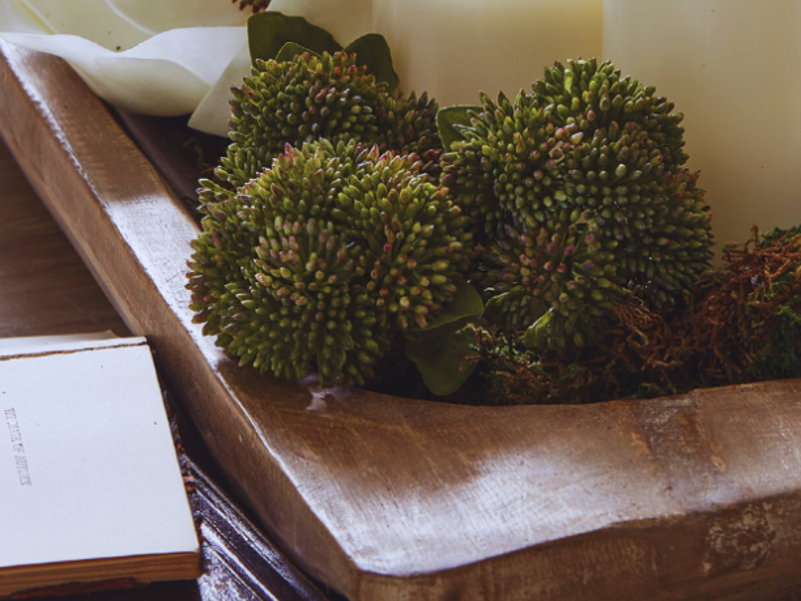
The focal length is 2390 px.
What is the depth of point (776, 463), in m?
0.62
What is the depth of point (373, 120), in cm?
71.1
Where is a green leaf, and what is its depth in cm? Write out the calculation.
Location: (447, 344)
Edges: (431, 392), (468, 282)
Size in pixels = √((468 − 431)² + (392 − 282)²) = 116 px
Real size ≈ 3.2 cm
Distance = focal length × real size ÷ size in pixels = 2390 × 3.2 ÷ 116 = 65.9 cm
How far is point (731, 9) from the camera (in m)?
0.68
